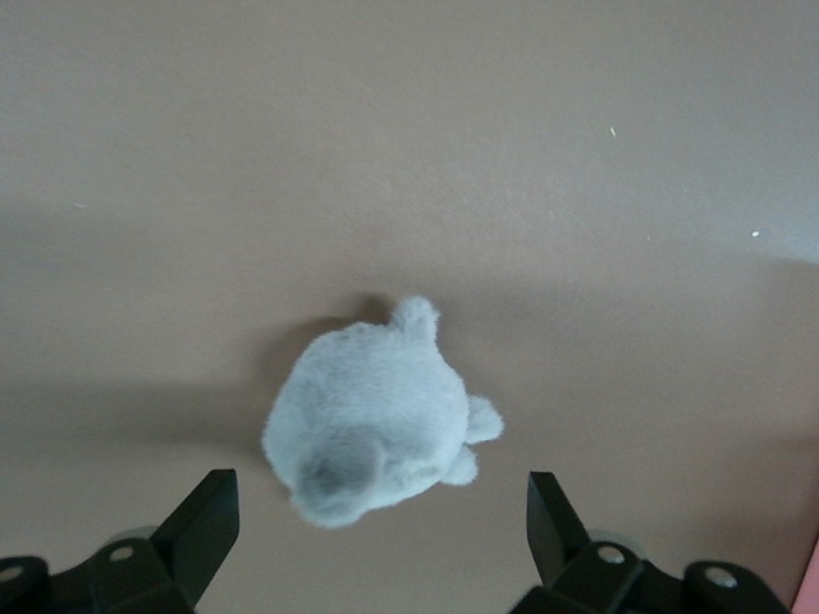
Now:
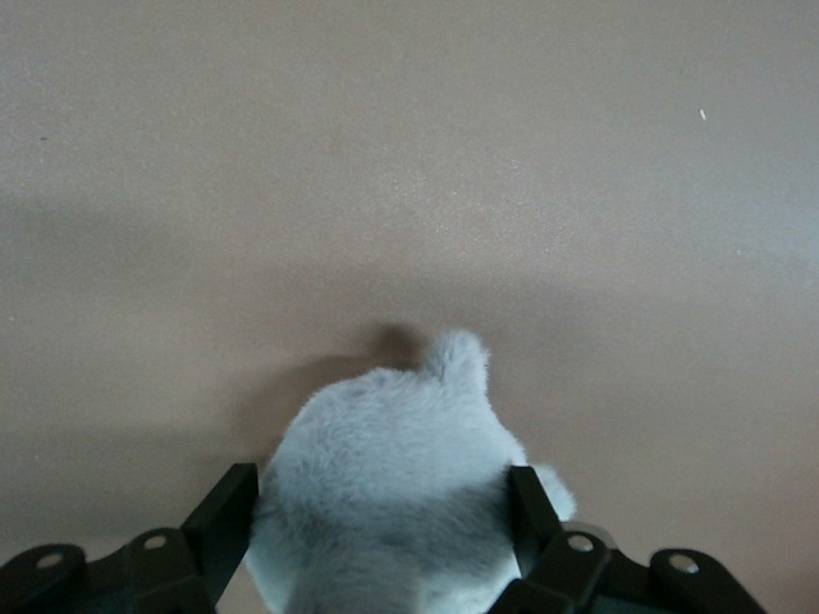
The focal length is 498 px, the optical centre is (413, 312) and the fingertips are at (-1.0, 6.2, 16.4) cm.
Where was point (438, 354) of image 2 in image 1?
[400, 313]
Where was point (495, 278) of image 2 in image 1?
[448, 259]
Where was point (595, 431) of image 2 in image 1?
[531, 378]
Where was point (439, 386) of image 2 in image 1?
[400, 334]
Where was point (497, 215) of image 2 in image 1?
[447, 212]
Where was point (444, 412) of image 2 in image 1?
[402, 350]
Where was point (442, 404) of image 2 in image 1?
[401, 345]
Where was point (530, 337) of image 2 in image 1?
[476, 304]
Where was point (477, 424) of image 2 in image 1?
[426, 359]
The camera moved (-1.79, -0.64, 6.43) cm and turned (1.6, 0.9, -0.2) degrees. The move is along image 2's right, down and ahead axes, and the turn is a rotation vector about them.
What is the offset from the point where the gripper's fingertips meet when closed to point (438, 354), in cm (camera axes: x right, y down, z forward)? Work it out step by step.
In image 1: (400, 313)
Lens distortion: small
Without the rotation = (400, 313) rotated by (-1.6, -0.9, 0.2) degrees = (392, 327)
Disparity in x = 392 - 438 = -46 px
Pixels from centre = 392 - 413 = -21 px
Depth = (focal length * move right - pixels from centre * move ahead) / disparity = (498 * (-1.79) - (-21) * 6.43) / (-46) = (-891.42 - (-135.03)) / (-46) = -756.39 / (-46) = 16.4 cm
Right of the camera = (x - centre x) * depth / focal length = (438 - 413) * 16.4 / 498 = 0.8 cm
Down from the camera = (y - centre y) * depth / focal length = (354 - 312) * 16.4 / 498 = 1.4 cm
From the fingertips = (right, down, depth) - fingertips = (0.8, 1.4, 16.4) - (-1.0, 6.2, 16.4) = (1.8, -4.8, 0.0) cm
Would the fingertips close on that exact spot? no
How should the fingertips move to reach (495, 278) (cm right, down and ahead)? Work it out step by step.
In image 1: (448, 259)
Lens distortion: small
Without the rotation = (448, 259) rotated by (-1.6, -0.9, 0.2) degrees = (440, 273)
Disparity in x = 440 - 495 = -55 px
Pixels from centre = 440 - 413 = 27 px
Depth = (focal length * move right - pixels from centre * move ahead) / disparity = (498 * (-1.79) - 27 * 6.43) / (-55) = (-891.42 - 173.61) / (-55) = -1065.03 / (-55) = 19.4 cm
Right of the camera = (x - centre x) * depth / focal length = (495 - 413) * 19.4 / 498 = 3.2 cm
Down from the camera = (y - centre y) * depth / focal length = (278 - 312) * 19.4 / 498 = -1.3 cm
From the fingertips = (right, down, depth) - fingertips = (3.2, -1.3, 19.4) - (-1.0, 6.2, 16.4) = (4.2, -7.5, 3.0) cm
Would the fingertips close on that exact spot? no
